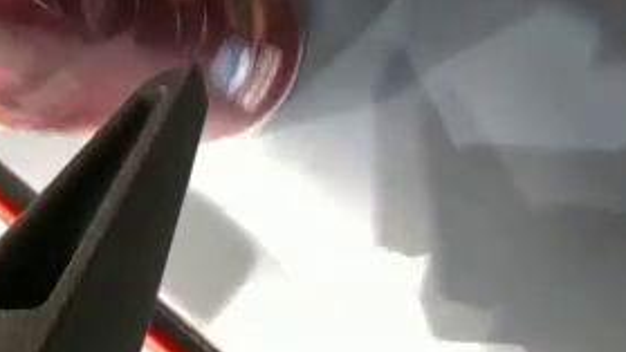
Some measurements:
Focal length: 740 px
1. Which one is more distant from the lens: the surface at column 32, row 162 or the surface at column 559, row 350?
the surface at column 32, row 162
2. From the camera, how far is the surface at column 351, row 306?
about 23 centimeters
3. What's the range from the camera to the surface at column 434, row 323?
about 22 centimeters
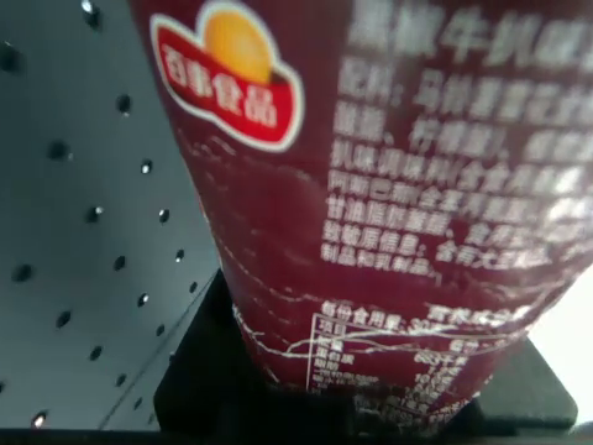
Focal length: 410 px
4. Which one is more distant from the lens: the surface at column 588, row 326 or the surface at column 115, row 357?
the surface at column 588, row 326
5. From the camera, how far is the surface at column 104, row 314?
about 13 centimeters
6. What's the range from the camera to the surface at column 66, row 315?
about 12 centimeters
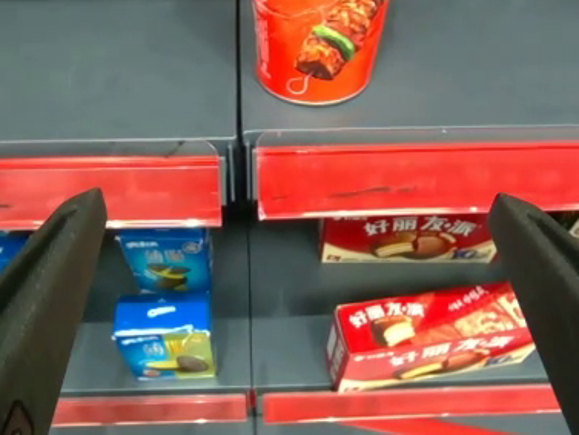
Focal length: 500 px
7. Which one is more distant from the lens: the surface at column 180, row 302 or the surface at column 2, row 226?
the surface at column 180, row 302
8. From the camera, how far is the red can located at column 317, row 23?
about 25 centimeters
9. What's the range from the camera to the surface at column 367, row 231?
about 64 centimeters
